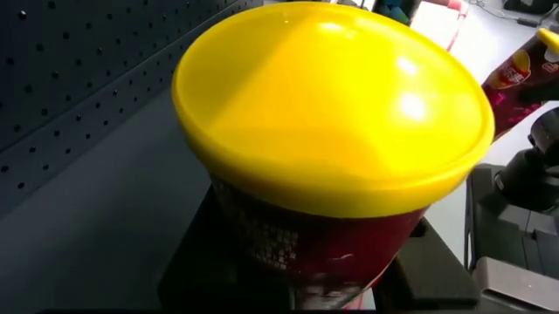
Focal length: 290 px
Between the spot at pixel 87,183 and the spot at pixel 168,137, the lens is nearest to the spot at pixel 87,183.
In this image, the depth of the spot at pixel 133,174 is roughly 298 mm.
In this photo, of the spot at pixel 125,127 and the spot at pixel 43,255, the more distant one is the spot at pixel 125,127.
From the spot at pixel 125,127 to the spot at pixel 114,34 it is 104 mm.
The spot at pixel 140,45 has a depth from the camera of 352 mm.
The range from the camera to the spot at pixel 114,34 is 312 mm.
